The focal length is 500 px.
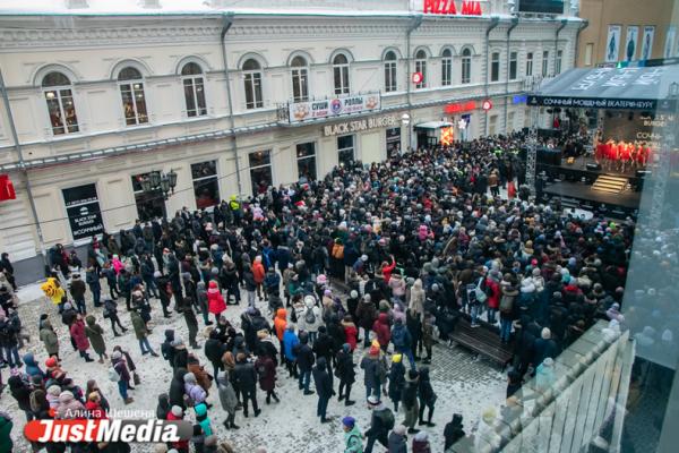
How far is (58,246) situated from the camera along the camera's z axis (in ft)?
50.4

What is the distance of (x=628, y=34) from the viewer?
109 ft

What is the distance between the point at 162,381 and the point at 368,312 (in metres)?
4.64

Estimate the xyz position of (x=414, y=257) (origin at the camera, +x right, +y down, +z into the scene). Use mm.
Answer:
(2058, 851, 13547)

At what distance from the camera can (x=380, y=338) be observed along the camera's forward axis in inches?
401

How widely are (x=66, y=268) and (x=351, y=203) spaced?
31.6 ft

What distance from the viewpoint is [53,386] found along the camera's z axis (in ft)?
26.8

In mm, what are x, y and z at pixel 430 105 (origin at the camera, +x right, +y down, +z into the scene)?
(5265, -6966, 28625)

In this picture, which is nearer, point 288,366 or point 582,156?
point 288,366

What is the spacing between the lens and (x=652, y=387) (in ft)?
11.5

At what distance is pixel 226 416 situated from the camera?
9.50 m

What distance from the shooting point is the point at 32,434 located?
327 inches

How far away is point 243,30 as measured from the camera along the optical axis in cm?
2089

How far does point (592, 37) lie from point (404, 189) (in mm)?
27293

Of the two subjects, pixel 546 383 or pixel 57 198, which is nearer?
pixel 546 383

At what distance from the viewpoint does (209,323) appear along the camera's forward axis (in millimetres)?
12711

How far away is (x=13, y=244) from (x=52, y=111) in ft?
15.8

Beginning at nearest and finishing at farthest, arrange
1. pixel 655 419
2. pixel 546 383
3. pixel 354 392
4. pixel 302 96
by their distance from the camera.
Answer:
pixel 655 419, pixel 546 383, pixel 354 392, pixel 302 96

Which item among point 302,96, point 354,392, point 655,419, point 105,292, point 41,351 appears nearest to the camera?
point 655,419

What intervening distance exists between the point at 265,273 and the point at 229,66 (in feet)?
35.6

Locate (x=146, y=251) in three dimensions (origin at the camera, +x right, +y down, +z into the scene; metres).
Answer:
(-5.97, 0.79, 15.32)

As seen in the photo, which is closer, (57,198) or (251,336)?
(251,336)

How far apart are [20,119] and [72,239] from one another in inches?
178
